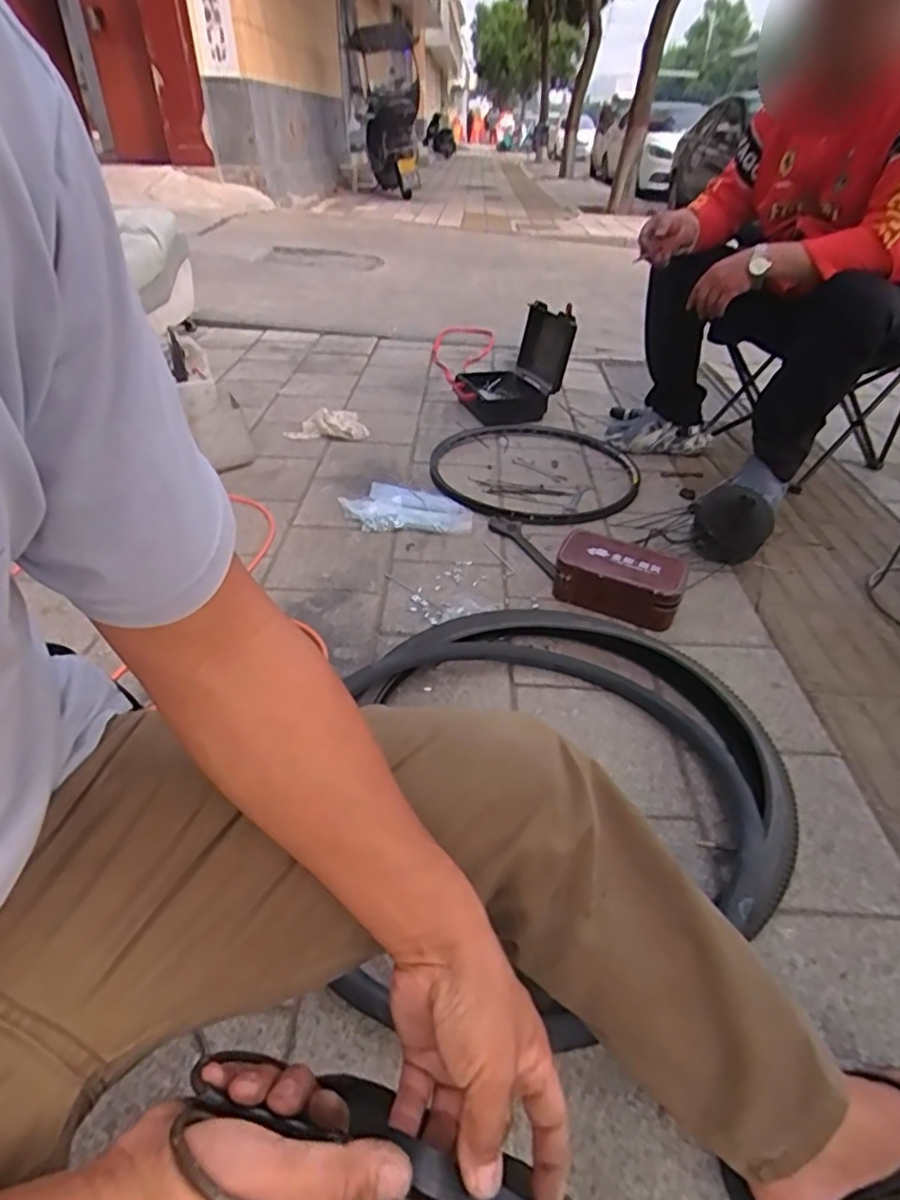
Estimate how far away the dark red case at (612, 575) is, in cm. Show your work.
Opposite edges: (556, 558), (682, 598)
Physical size ≈ 25.7 cm
Size in the image = √((682 − 556)² + (598 − 558)²) = 132 px
Focal length ≈ 630 px
Depth = focal length × physical size ÷ size in the image = 630 × 25.7 ÷ 132 = 122.7 cm
